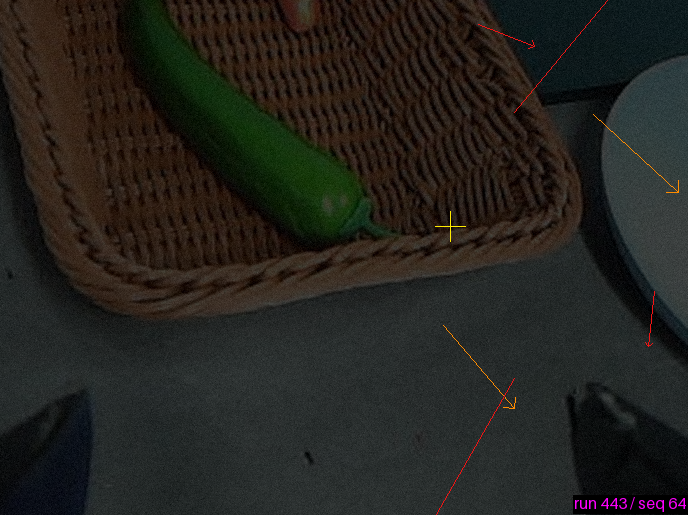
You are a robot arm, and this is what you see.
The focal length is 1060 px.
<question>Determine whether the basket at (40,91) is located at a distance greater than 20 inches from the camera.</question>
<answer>no</answer>
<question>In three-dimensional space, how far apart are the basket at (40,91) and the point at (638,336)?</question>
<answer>roughly 10.1 inches</answer>
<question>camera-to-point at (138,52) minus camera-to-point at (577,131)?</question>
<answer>roughly -3.4 inches</answer>
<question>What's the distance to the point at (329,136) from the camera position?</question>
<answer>roughly 17.1 inches</answer>
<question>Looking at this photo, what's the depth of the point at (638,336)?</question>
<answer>roughly 17.4 inches</answer>
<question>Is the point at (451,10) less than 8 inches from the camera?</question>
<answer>no</answer>
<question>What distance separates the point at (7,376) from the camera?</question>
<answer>roughly 13.8 inches</answer>
